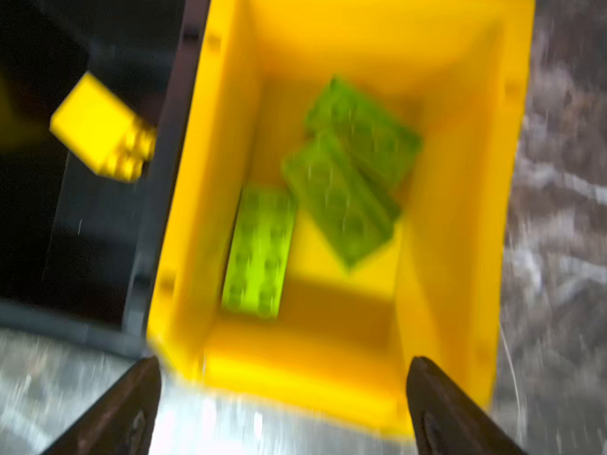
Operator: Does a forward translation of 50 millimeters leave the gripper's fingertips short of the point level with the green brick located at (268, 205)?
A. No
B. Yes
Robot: B
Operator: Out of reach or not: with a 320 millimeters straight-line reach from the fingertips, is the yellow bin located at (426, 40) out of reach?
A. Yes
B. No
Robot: B
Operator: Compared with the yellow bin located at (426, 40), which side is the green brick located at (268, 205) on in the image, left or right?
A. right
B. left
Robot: B
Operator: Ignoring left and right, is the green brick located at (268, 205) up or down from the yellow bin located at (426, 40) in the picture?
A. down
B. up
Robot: A
